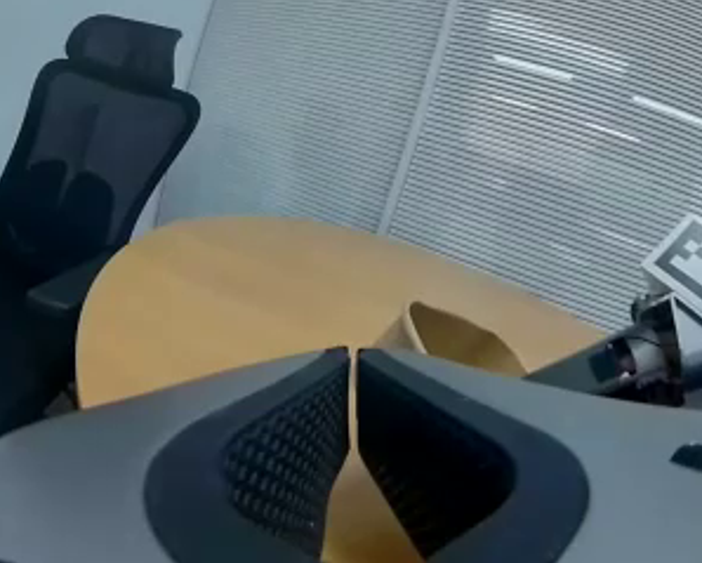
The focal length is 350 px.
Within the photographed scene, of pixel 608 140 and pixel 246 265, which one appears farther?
pixel 608 140

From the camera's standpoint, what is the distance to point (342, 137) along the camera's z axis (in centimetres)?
129.8

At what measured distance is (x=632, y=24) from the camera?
80.1 cm

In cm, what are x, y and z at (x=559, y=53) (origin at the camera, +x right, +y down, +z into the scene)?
(72.6, -74.0, 92.9)

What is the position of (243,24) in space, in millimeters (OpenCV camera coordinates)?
(-531, -1195, 1355)

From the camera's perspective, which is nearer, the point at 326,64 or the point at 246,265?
the point at 246,265

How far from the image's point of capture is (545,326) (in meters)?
0.783

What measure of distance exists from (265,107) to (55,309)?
125.1 centimetres

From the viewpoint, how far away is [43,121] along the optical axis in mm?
770

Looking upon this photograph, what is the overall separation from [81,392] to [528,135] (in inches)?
50.37

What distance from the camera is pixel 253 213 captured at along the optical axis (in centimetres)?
154.6

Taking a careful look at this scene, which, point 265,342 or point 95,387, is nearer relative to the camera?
point 95,387

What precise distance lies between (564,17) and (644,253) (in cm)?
86.6

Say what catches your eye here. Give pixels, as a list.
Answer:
- container (458, 342)

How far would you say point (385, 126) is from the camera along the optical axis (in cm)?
122.2

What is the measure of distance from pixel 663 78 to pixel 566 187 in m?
0.523

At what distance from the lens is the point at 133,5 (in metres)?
1.143

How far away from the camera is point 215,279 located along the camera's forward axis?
53.1cm
